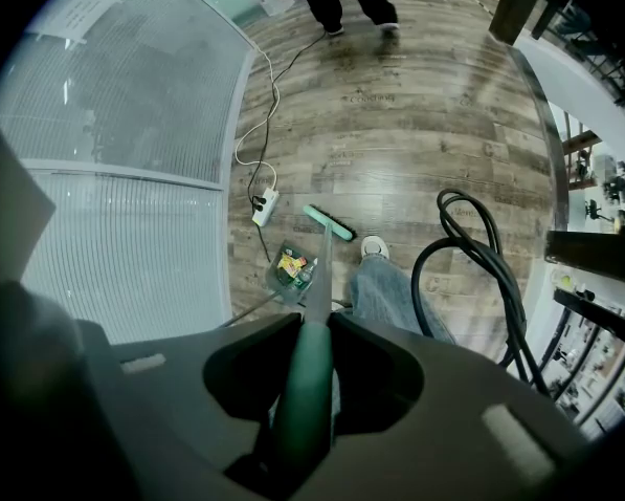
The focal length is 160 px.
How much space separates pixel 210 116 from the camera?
712mm

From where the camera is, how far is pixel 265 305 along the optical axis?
967 mm

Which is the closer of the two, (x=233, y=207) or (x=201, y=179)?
(x=201, y=179)

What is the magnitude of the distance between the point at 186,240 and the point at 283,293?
64.3 cm

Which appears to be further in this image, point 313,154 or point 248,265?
point 248,265

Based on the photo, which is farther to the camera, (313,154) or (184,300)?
(184,300)

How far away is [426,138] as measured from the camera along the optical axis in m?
0.505

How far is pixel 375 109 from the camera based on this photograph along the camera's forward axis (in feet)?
1.840

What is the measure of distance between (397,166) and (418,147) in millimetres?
135

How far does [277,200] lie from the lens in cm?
82.6

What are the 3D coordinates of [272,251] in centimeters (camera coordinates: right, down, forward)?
(-22.5, 0.4, 88.3)

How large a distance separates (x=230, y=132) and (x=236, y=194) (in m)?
0.463

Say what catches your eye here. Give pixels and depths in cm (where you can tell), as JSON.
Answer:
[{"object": "dustpan", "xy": [292, 268], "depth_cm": 84.2}, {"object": "green broom handle", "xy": [303, 387]}]

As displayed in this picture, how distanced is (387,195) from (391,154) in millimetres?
188

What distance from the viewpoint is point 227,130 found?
0.859 metres

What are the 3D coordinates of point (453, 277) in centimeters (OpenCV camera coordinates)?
(61.8, 12.7, 55.2)

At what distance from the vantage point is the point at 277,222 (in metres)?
0.844

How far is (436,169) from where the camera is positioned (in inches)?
20.34
